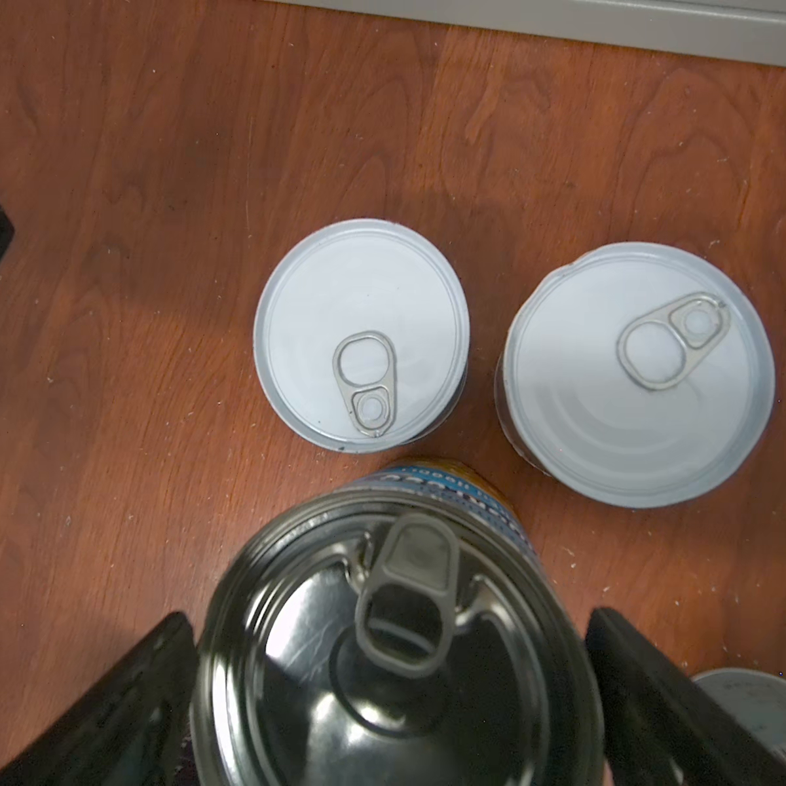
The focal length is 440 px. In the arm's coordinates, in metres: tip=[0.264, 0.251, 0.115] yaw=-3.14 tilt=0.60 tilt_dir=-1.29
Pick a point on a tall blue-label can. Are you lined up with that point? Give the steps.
Tall blue-label can: at (400, 654)
Going straight down, the gripper lands at: (385, 635)
Gap right in the image ≈ 0.004 m
Gap up in the image ≈ -0.003 m
Image right, in the arm's axes = (cos(yaw), sin(yaw)) = (cos(-3.14), sin(-3.14)) = (-1.000, -0.002)
Image up, in the arm's axes = (-sin(yaw), cos(yaw)) = (0.002, -1.000)
Move = gap right × image right + gap up × image up = 0.004 × (-1.000, -0.002) + (-0.003) × (0.002, -1.000) = (-0.004, 0.003) m
Target = tip + move = (0.264, 0.251) + (-0.004, 0.003) = (0.260, 0.254) m
Distance to move = √((-0.004)² + 0.003²) = 0.005 m
Lined up (within 0.02 m)? 0.005 < 0.02, so yes
